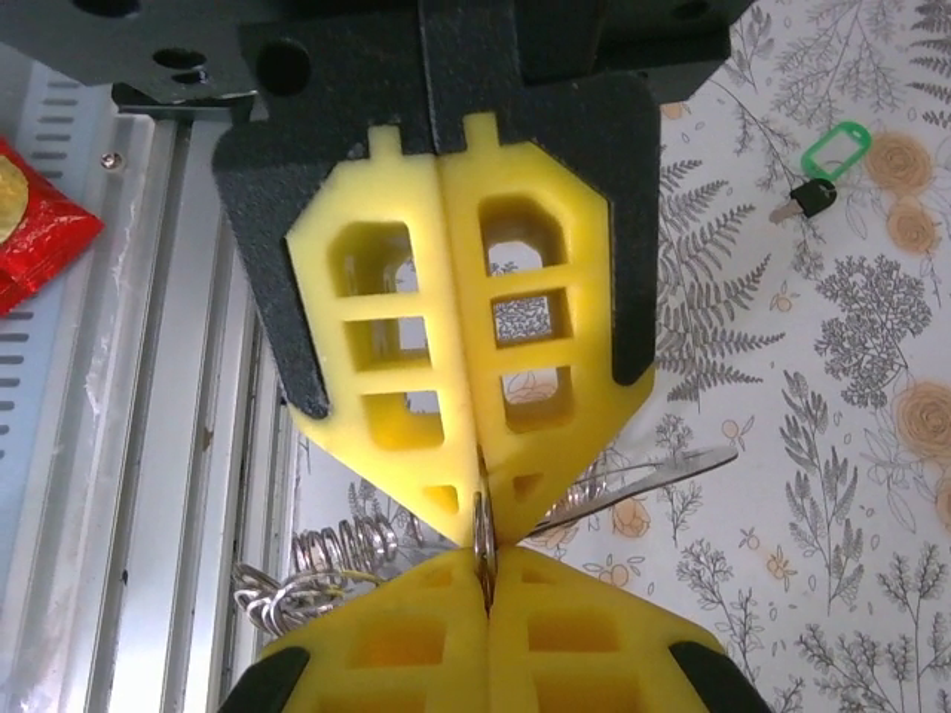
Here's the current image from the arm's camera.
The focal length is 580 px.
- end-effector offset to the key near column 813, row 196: right: 18.0 cm, up: 1.9 cm, forward: 24.5 cm
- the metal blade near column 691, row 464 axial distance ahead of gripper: 15.4 cm
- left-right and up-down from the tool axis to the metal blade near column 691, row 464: right: 9.9 cm, down: 8.8 cm
